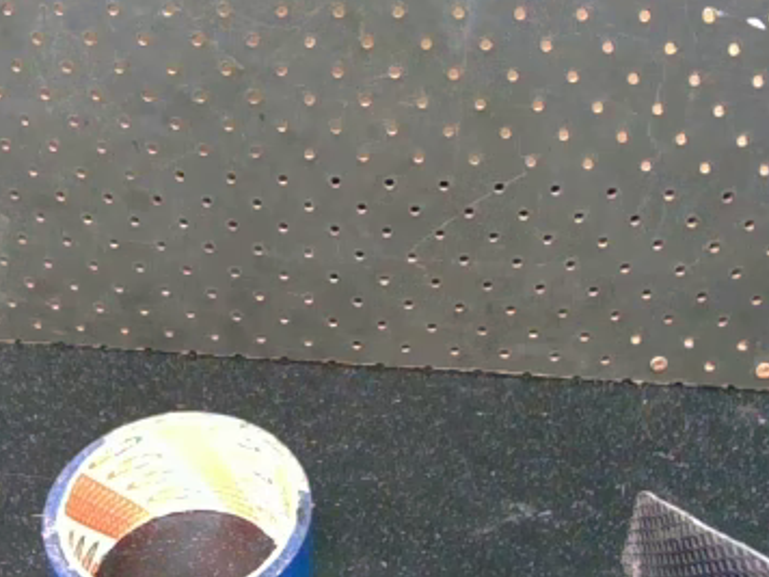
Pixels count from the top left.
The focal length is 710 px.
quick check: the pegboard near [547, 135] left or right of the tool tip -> Right.
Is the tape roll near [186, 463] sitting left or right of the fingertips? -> Left.
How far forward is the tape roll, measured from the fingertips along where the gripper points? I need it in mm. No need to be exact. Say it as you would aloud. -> One hundred forty-three millimetres.
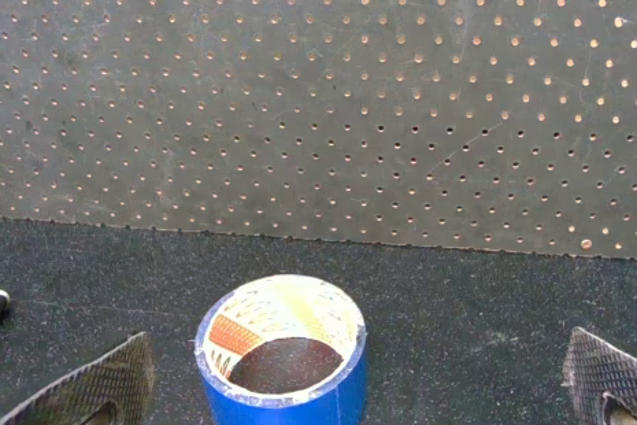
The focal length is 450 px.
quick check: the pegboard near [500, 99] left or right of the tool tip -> Right.
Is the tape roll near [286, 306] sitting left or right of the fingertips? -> Left.
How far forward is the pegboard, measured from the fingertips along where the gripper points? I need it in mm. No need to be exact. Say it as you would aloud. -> Two hundred forty millimetres.
